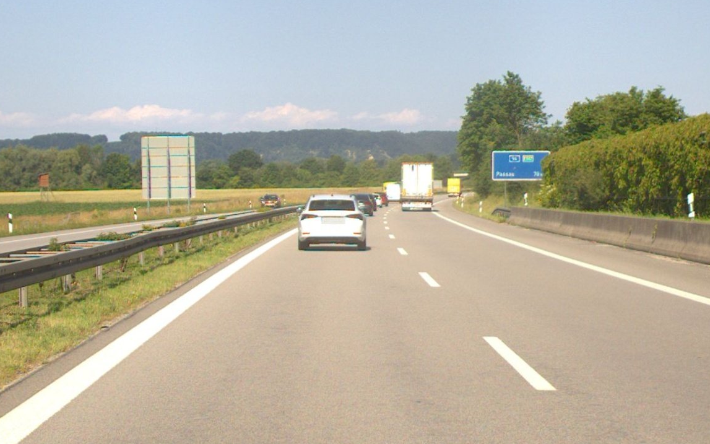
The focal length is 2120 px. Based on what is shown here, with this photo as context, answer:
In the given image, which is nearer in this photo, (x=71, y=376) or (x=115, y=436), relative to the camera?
(x=115, y=436)

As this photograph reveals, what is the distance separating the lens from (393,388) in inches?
657

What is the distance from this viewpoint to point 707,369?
1841 cm

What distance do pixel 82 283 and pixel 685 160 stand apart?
119 feet

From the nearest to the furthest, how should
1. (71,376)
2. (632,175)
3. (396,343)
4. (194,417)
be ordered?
(194,417), (71,376), (396,343), (632,175)

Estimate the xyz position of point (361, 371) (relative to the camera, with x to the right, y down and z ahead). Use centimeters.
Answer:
(5, 126, 1810)

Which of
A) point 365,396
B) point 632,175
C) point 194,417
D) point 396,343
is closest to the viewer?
point 194,417

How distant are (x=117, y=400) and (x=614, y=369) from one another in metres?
4.90

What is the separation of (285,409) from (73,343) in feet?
19.1

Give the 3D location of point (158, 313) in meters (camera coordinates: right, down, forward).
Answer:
(-2.42, 1.12, 26.23)

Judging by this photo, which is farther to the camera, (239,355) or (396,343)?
(396,343)

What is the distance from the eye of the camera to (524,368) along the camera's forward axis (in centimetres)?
1859

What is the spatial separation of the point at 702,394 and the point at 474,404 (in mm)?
1951

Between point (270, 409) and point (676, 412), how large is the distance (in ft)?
9.44

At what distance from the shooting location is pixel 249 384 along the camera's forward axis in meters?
17.0

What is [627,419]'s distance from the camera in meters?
14.5

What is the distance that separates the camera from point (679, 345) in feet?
69.6

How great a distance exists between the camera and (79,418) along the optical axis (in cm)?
1445

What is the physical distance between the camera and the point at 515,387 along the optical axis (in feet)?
55.1

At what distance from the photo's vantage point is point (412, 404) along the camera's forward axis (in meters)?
15.4

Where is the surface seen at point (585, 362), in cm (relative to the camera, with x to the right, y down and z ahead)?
(208, 126, 1920)

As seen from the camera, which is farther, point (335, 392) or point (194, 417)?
point (335, 392)

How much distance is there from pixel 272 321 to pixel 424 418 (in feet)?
34.2
